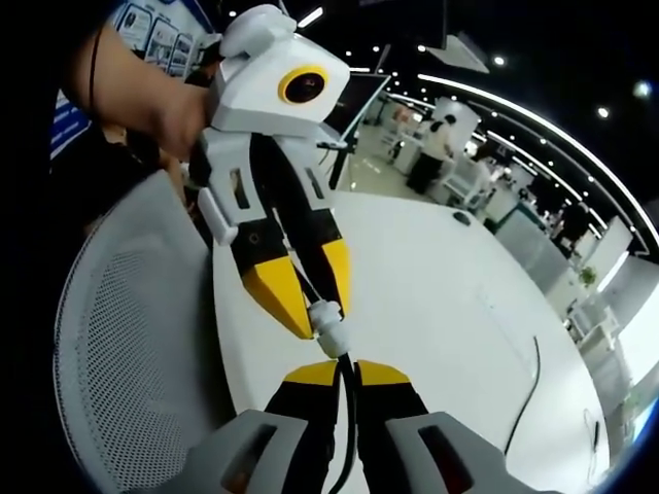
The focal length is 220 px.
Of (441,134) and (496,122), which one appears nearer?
(441,134)

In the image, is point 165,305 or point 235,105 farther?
point 165,305

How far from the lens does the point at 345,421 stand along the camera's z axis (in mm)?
208

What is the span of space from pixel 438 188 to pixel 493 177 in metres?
1.101

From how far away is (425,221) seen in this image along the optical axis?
28.36 inches

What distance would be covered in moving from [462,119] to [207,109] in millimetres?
5982

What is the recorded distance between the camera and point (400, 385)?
0.075 metres

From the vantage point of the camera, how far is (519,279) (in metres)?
0.697

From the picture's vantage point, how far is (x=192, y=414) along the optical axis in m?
0.152

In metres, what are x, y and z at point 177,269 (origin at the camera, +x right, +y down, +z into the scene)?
(-0.226, 0.018, 0.242)

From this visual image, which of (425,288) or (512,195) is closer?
(425,288)

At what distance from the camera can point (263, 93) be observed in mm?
82

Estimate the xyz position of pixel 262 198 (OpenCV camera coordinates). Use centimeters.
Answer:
(-4.3, -3.2, 11.2)

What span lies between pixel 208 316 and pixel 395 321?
0.300m

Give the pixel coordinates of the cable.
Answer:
[348, 396]

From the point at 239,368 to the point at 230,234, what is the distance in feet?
0.673

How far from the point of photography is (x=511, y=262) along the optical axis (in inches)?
31.06

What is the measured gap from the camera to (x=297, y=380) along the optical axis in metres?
0.080
